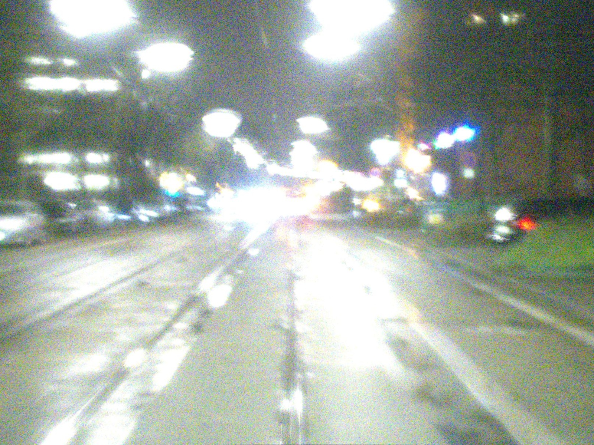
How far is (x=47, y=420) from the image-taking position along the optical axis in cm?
856

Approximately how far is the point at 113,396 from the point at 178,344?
9.87ft

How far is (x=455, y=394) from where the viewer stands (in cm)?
978

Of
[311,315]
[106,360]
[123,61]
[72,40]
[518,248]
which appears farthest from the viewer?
[123,61]

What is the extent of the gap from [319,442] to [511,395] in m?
2.46

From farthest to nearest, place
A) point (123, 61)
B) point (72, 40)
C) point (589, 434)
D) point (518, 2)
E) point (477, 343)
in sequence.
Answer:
1. point (123, 61)
2. point (72, 40)
3. point (518, 2)
4. point (477, 343)
5. point (589, 434)

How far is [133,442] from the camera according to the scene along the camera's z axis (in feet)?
25.5

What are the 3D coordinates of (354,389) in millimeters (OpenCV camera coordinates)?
(450, 1296, 9917)

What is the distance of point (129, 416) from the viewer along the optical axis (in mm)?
8640

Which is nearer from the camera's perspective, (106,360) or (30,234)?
(106,360)

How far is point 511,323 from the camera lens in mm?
15161

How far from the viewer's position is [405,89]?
202 feet

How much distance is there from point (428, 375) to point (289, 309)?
18.6 ft

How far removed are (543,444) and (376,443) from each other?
3.44 feet

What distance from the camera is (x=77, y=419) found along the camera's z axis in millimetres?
8631

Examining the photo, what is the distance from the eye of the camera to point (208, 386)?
32.3 feet

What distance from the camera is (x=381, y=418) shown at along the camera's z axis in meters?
8.63

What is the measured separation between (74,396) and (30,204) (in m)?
30.6

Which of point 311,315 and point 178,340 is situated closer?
point 178,340

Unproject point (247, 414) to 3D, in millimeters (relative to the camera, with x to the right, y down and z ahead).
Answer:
(-340, 1317, 8765)

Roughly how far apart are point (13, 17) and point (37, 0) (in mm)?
900

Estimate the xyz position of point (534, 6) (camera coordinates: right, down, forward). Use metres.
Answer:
(7.20, -6.53, 38.53)

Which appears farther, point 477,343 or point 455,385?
point 477,343
